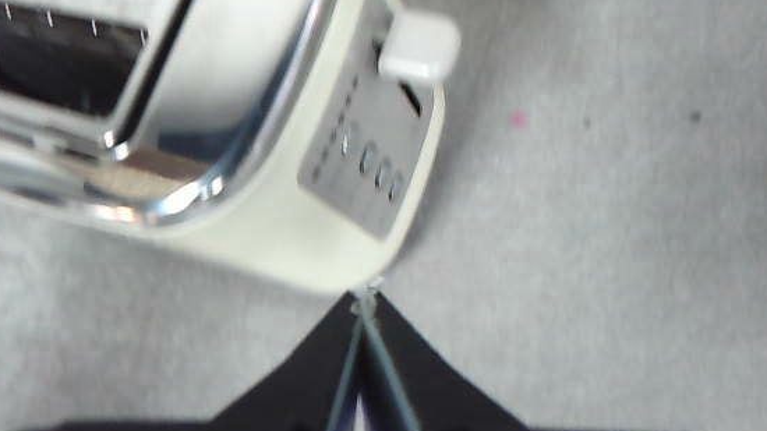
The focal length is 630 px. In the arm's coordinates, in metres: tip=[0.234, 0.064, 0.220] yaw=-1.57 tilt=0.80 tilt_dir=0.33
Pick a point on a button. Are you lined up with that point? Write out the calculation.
Button: at (419, 48)
Spot straight below the gripper: (501, 378)
Offset right in the picture ≈ -0.006 m
Offset up in the picture ≈ 0.109 m
Picture right, in the arm's axes = (cos(yaw), sin(yaw)) = (cos(-1.57), sin(-1.57)) = (0.001, -1.000)
Picture up, in the arm's axes = (-sin(yaw), cos(yaw)) = (1.000, 0.001)
Move = offset right * picture right + offset up * picture up = -0.006 * (0.001, -1.000) + 0.109 * (1.000, 0.001) = (0.109, 0.006) m
New position = tip + move = (0.234, 0.064) + (0.109, 0.006) = (0.343, 0.070) m
Length of the move = sqrt(0.109^2 + 0.006^2) = 0.109 m
Lined up (within 0.02 m)? 0.109 >= 0.02, so no
